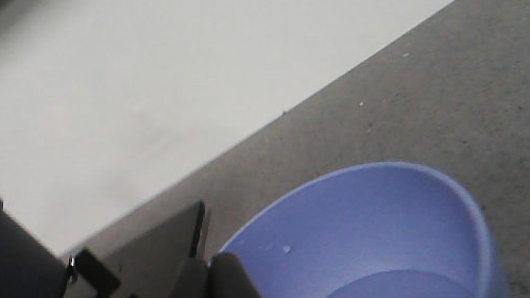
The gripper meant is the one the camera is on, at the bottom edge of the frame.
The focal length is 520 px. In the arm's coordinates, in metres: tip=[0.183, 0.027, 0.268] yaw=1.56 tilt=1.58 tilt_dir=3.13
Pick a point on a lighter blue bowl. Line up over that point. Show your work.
Lighter blue bowl: pixel (377, 292)
Spot straight below the gripper: below the picture
Error right in the picture ≈ 0.010 m
Error up in the picture ≈ 0.128 m
Picture right, in the arm's axes = (cos(yaw), sin(yaw)) = (cos(1.56), sin(1.56)) = (0.011, 1.000)
Picture up, in the arm's axes = (-sin(yaw), cos(yaw)) = (-1.000, 0.011)
Move = error right × picture right + error up × picture up = 0.010 × (0.011, 1.000) + 0.128 × (-1.000, 0.011) = (-0.128, 0.011) m
Target = tip + move = (0.183, 0.027) + (-0.128, 0.011) = (0.055, 0.038) m
Distance to move = √((-0.128)² + 0.011²) = 0.128 m
Lined up to begin with (within 0.02 m)? 0.128 ≥ 0.02, so no
